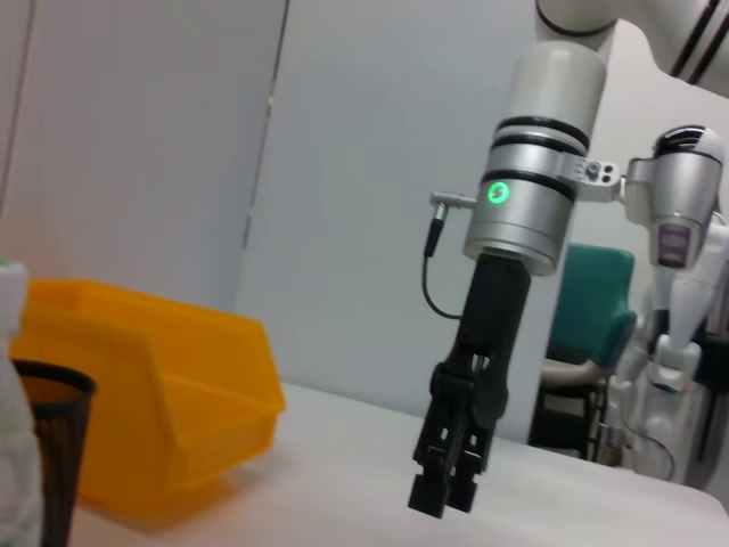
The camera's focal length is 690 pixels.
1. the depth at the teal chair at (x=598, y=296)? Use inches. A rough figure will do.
68
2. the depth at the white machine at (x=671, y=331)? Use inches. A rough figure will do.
69
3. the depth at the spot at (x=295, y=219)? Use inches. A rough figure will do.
35
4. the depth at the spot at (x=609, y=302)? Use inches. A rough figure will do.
67
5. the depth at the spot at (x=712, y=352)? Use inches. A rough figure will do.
70
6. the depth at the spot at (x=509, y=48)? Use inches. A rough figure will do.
32
